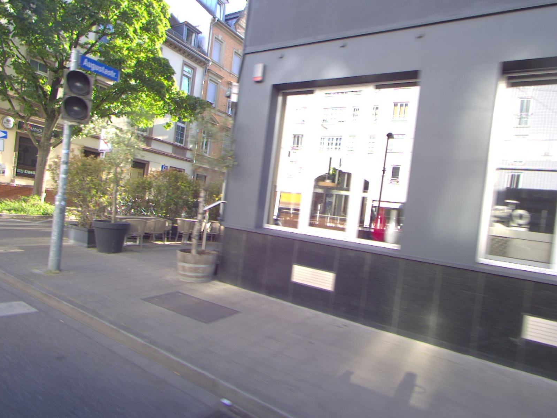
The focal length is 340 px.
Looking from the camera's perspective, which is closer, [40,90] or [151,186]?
[151,186]

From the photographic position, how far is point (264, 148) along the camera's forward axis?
19.1 feet

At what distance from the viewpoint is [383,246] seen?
4.81 meters

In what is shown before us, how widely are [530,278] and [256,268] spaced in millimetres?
3690

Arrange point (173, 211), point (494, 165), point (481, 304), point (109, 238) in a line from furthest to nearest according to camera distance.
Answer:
point (173, 211) > point (109, 238) > point (494, 165) > point (481, 304)

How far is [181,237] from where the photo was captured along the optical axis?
12.3 metres

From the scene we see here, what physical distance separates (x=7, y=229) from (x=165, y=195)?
446cm

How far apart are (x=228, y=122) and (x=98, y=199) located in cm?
508

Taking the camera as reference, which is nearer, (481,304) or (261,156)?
(481,304)

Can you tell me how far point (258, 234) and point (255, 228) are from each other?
0.62 ft

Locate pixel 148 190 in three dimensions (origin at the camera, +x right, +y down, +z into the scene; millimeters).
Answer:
(-4146, -568, 11226)

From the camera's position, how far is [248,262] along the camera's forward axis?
574cm

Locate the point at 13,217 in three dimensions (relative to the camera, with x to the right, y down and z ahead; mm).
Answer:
(-9495, 302, 12807)

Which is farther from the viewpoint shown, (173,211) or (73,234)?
(173,211)

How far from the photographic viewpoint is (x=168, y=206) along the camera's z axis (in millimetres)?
11554

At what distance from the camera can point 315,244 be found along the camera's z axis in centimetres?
503

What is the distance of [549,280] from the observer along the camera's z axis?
11.4 feet

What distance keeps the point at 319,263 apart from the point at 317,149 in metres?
1.75

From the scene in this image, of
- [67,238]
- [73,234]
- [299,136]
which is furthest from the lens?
[67,238]

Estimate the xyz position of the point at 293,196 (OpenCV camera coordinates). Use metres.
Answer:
(0.27, -0.21, 6.15)

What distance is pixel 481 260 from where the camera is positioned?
13.7ft

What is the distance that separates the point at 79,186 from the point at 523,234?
897 centimetres

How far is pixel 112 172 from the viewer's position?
8.66m
